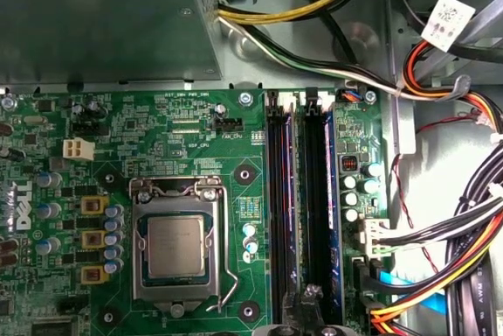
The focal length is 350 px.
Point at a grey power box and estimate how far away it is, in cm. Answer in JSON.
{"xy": [86, 19], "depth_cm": 13.7}
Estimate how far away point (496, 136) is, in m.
0.17
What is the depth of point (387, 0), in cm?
21.6
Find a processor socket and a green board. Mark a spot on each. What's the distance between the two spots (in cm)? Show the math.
Processor socket: at (175, 241), depth ≈ 18.6 cm
Green board: at (163, 136), depth ≈ 19.6 cm
Offset in the image plane ≈ 5.8 cm
Depth offset = 19.6 - 18.6 = 1.0 cm
Distance = √(offset in the image plane² + depth offset²) = √(5.8² + 1.0²) = 5.9 cm
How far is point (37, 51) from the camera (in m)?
0.16
